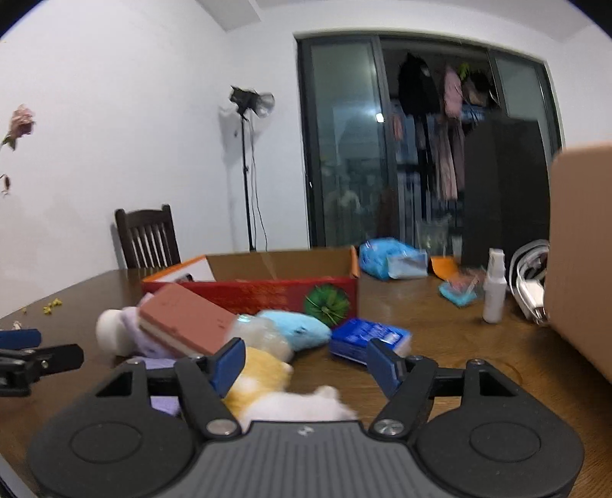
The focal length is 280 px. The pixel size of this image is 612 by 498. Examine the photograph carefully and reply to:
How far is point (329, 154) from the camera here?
1983 millimetres

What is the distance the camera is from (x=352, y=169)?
2006mm

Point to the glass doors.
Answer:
(344, 152)

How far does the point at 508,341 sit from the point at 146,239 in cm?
125.8

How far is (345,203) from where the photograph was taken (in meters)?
2.10

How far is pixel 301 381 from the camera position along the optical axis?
0.841 feet

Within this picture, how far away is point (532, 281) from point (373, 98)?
6.590 feet

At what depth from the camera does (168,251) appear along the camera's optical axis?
1.25 meters

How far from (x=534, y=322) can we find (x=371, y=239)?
1.92m

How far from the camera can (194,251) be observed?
1.59 m

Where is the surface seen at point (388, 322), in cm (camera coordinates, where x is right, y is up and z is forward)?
(10.9, -6.0, 36.6)

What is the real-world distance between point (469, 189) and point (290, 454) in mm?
678

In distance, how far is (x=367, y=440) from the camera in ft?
0.17

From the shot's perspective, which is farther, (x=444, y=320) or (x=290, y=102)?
(x=290, y=102)

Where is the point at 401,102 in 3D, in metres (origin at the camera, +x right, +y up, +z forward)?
(0.940, 1.731, 2.325)

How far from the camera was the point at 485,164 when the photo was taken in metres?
0.43

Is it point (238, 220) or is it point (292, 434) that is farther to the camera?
point (238, 220)

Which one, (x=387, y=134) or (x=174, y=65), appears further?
(x=387, y=134)
